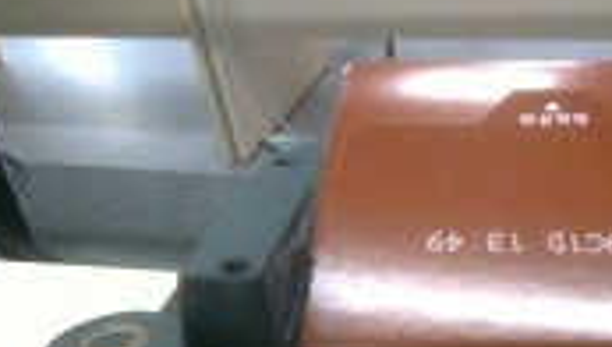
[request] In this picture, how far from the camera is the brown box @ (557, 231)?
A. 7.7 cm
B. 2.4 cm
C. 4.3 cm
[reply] A. 7.7 cm
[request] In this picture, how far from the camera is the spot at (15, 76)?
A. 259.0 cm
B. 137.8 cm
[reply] A. 259.0 cm
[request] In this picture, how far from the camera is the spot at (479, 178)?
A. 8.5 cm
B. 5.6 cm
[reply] A. 8.5 cm
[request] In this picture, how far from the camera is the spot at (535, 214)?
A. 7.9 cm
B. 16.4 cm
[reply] A. 7.9 cm
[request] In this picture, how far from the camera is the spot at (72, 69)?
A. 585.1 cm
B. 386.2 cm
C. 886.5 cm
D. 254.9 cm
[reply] D. 254.9 cm
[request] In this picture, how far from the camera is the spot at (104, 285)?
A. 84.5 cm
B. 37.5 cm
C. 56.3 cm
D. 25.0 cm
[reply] C. 56.3 cm
